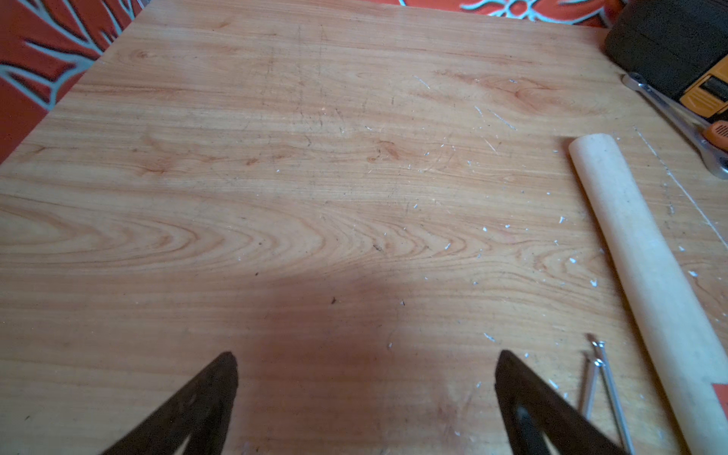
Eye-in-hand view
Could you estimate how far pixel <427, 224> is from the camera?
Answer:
18.9 cm from the camera.
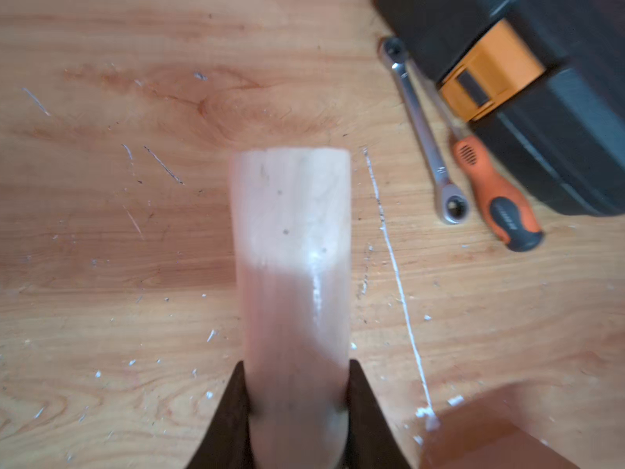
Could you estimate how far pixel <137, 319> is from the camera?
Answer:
15.7 cm from the camera.
